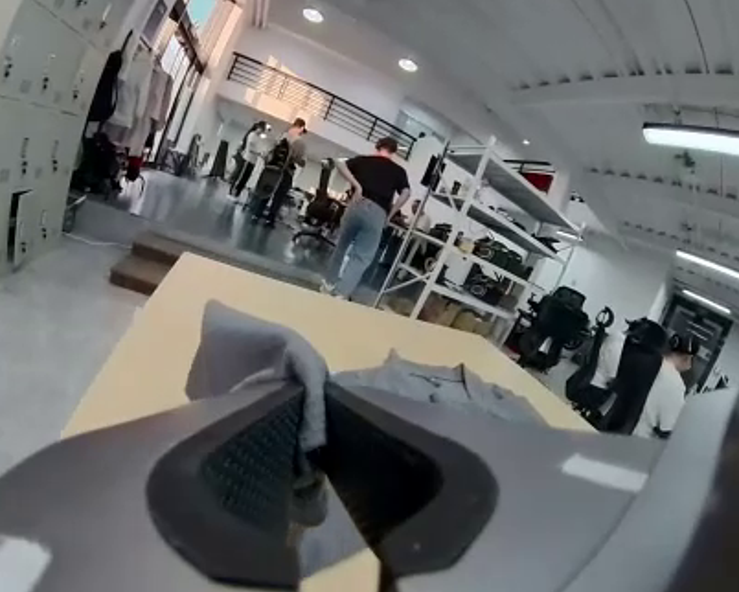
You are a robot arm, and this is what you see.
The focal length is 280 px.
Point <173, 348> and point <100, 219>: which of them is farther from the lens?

Looks like point <100, 219>.

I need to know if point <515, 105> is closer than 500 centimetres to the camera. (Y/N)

Y.

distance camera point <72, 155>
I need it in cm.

Its depth is about 98 centimetres.

